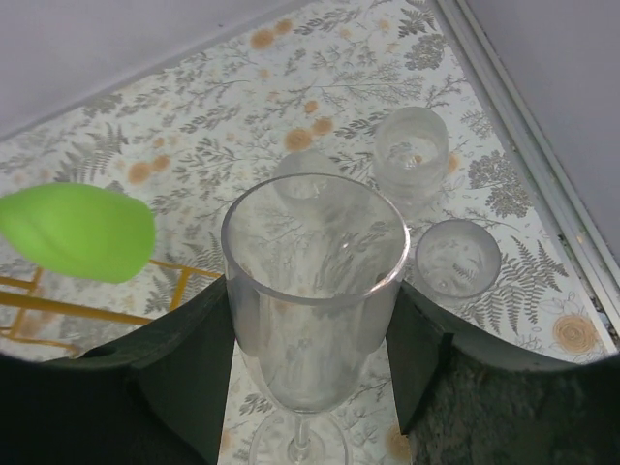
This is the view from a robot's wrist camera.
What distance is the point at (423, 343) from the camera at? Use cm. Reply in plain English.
Roughly 9.2 cm.
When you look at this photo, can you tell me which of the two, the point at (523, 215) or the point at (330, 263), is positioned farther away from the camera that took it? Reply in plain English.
The point at (523, 215) is the more distant one.
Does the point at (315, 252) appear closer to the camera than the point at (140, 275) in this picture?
Yes
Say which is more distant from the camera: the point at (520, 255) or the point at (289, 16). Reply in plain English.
The point at (289, 16) is deeper.
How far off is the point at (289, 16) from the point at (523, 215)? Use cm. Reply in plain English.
Somewhere around 46.8 cm.
